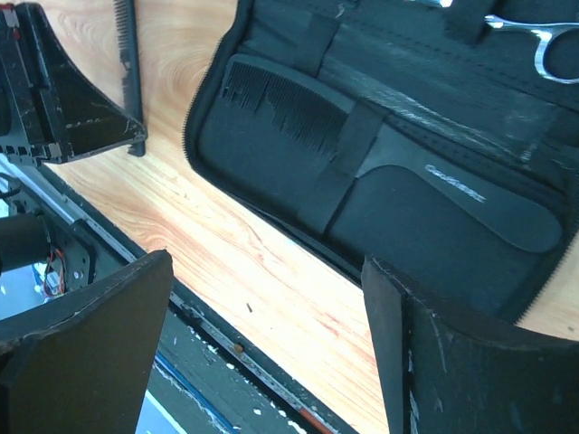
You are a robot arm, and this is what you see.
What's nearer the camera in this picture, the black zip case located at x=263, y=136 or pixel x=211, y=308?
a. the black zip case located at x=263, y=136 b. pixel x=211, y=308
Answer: a.
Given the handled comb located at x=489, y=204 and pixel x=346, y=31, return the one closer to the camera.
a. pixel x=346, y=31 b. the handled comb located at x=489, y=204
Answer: b.
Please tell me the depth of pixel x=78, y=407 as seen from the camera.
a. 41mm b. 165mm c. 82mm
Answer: c.
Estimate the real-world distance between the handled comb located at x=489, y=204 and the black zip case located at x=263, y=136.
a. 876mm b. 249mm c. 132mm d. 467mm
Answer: c.
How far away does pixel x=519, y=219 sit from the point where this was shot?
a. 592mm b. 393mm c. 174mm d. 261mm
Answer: c.
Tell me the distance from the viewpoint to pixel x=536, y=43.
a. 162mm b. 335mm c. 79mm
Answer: a.
